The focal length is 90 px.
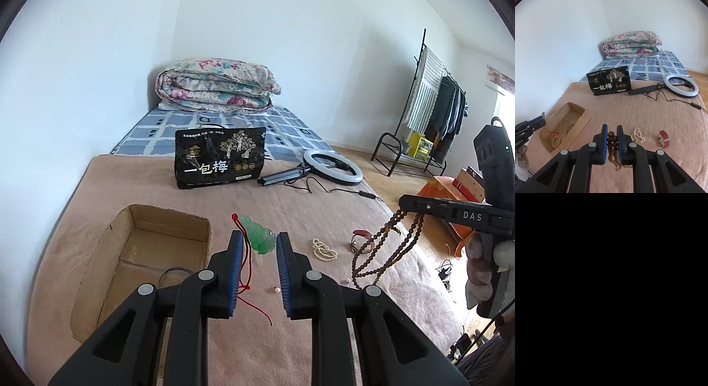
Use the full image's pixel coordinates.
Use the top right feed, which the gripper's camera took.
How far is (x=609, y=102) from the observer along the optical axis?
0.484m

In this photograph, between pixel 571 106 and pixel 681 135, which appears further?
pixel 571 106

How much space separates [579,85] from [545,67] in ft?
1.046

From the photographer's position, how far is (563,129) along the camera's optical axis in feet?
1.309

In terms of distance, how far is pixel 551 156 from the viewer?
0.287 metres

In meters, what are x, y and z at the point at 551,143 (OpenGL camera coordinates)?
(-0.302, -0.231, -0.336)

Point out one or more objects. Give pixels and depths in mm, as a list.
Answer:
- plain brown cardboard box (581, 118): 367 mm
- black snack bag (610, 83): 509 mm
- pinkish-tan blanket (639, 112): 391 mm
- folded quilt (630, 44): 951 mm
- bedsheet (654, 66): 749 mm
- red-strapped watch (664, 138): 226 mm

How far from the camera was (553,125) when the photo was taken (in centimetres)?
40.1

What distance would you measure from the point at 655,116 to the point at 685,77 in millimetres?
444

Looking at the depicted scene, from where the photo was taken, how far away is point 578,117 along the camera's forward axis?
43.9 centimetres

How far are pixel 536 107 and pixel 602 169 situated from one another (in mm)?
563

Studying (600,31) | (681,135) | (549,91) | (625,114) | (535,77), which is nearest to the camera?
(681,135)

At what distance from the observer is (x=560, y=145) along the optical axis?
0.274m

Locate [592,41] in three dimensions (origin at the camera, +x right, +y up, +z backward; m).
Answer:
(-0.227, 0.675, -0.949)

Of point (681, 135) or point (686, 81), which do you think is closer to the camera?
point (681, 135)

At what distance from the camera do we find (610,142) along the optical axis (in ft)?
0.347

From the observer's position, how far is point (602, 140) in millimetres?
84

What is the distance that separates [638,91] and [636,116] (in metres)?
0.157
